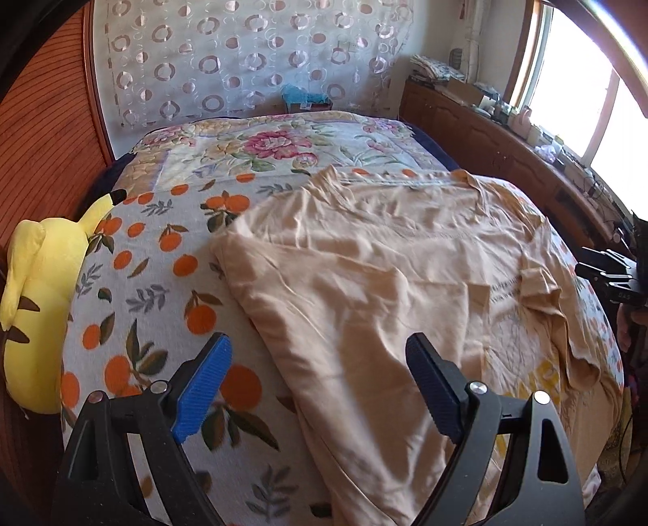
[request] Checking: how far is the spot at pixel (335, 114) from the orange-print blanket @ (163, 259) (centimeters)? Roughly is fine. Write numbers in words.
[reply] one hundred twenty-six centimetres
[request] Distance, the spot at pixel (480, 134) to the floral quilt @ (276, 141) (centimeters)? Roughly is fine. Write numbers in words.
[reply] one hundred twenty-seven centimetres
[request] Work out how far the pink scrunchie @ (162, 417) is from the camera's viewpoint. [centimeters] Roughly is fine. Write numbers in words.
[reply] pink scrunchie not found
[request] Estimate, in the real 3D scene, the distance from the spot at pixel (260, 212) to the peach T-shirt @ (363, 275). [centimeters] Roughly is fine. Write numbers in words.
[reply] ten centimetres
